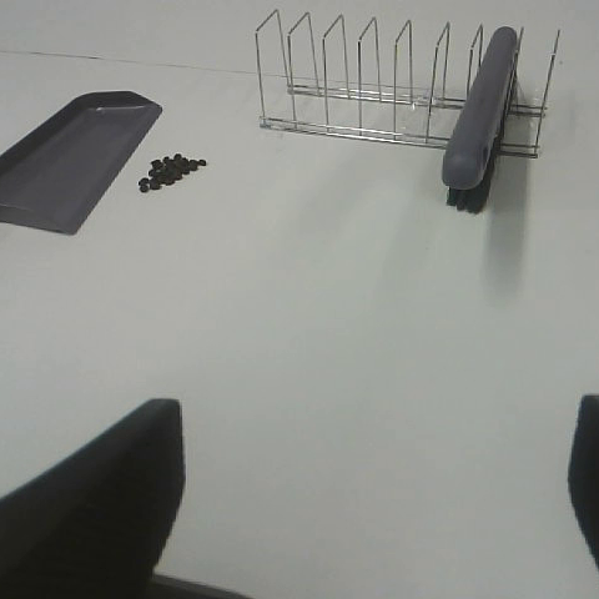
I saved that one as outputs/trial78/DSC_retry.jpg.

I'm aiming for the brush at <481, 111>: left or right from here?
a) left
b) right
b

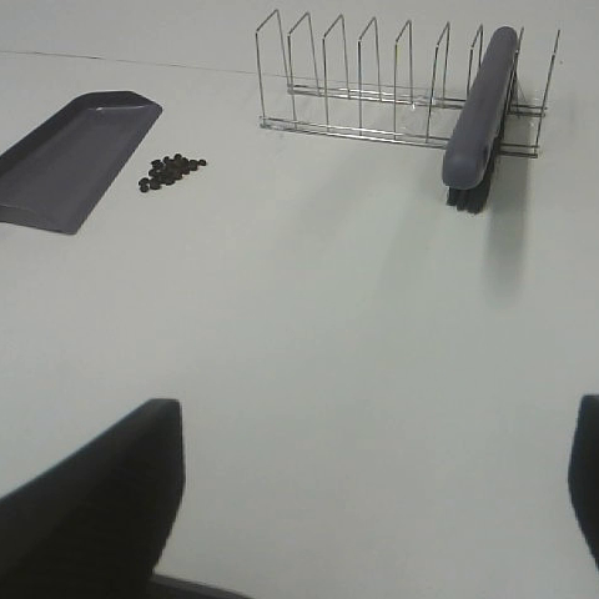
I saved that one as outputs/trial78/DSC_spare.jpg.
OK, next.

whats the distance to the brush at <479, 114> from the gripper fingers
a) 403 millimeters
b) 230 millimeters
a

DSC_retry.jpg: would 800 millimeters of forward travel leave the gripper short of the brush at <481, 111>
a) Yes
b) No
b

